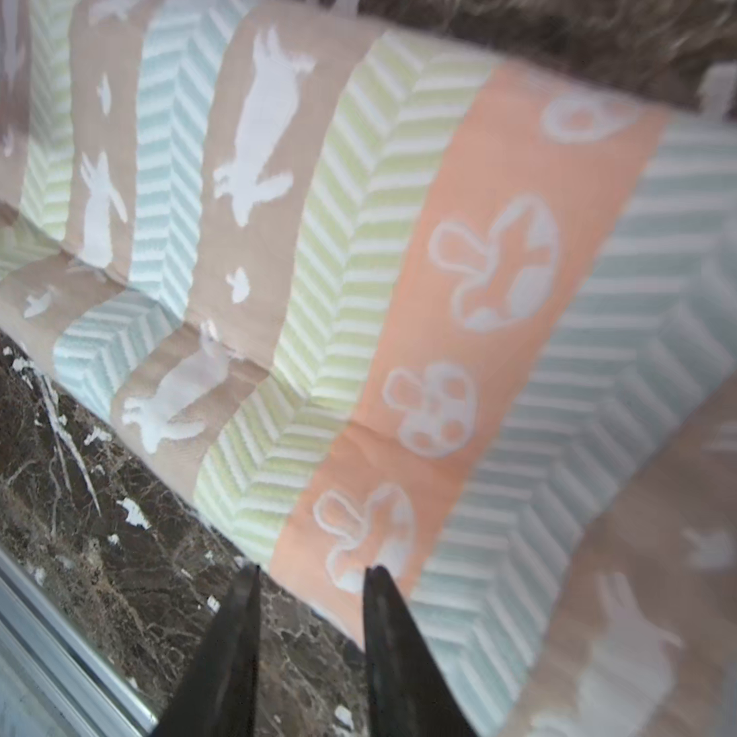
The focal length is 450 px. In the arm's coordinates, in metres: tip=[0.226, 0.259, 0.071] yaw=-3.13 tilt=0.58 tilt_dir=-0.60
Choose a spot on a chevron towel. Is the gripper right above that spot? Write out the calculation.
Chevron towel: at (526, 337)
Going straight down, the gripper lands at: (348, 531)
Error right in the picture ≈ 0.038 m
Error up in the picture ≈ 0.049 m
Picture right, in the arm's axes = (cos(yaw), sin(yaw)) = (cos(-3.13), sin(-3.13)) = (-1.000, -0.012)
Picture up, in the arm's axes = (-sin(yaw), cos(yaw)) = (0.012, -1.000)
Move = error right × picture right + error up × picture up = 0.038 × (-1.000, -0.012) + 0.049 × (0.012, -1.000) = (-0.037, -0.049) m
New position = tip + move = (0.226, 0.259) + (-0.037, -0.049) = (0.189, 0.210) m
Distance to move = √((-0.037)² + (-0.049)²) = 0.061 m
Lined up (within 0.02 m)? 0.061 ≥ 0.02, so no
